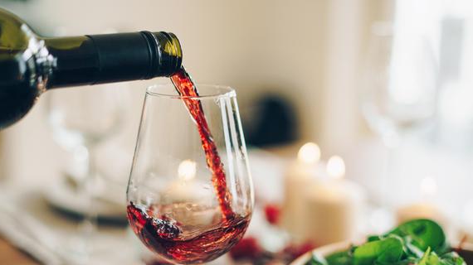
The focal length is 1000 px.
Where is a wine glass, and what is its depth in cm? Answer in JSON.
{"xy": [397, 91], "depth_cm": 100.5}
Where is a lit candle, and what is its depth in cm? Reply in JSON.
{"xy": [299, 185], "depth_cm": 99.1}
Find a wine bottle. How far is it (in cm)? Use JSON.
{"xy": [46, 63], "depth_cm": 64.0}
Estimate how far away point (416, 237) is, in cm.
72.4
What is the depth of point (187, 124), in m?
0.667
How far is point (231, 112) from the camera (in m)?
0.665
